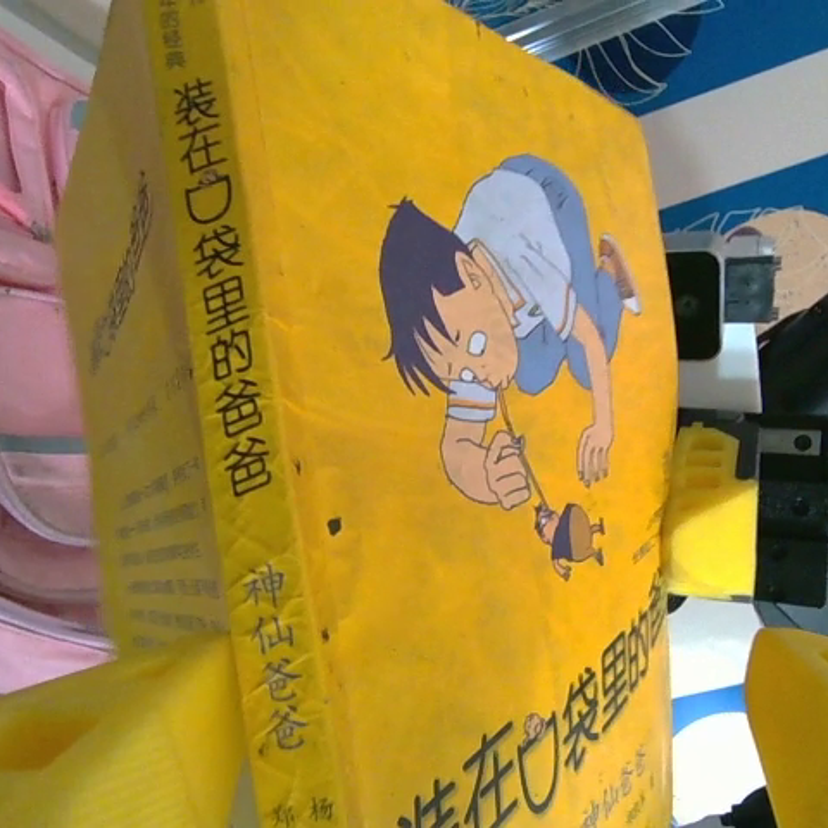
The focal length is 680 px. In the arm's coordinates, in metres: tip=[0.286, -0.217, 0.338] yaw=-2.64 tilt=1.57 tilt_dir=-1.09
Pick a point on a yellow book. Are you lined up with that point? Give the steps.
Yellow book: at (452, 432)
Going straight down, the gripper lands at: (395, 693)
Offset right in the picture ~ -0.020 m (measured in the arm's xy plane; from this camera angle, the point appears right of the landing spot)
Offset up in the picture ~ 0.033 m
Picture right, in the arm's axes = (cos(yaw), sin(yaw)) = (cos(-2.64), sin(-2.64)) = (-0.877, -0.481)
Picture up, in the arm's axes = (-sin(yaw), cos(yaw)) = (0.481, -0.877)
Move = offset right * picture right + offset up * picture up = -0.020 * (-0.877, -0.481) + 0.033 * (0.481, -0.877) = (0.033, -0.019) m
Goal = tip + move = (0.286, -0.217) + (0.033, -0.019) = (0.319, -0.236) m
Distance to move = sqrt(0.033**2 + (-0.019)**2) = 0.038 m
Lined up (within 0.02 m)? 0.038 >= 0.02, so no
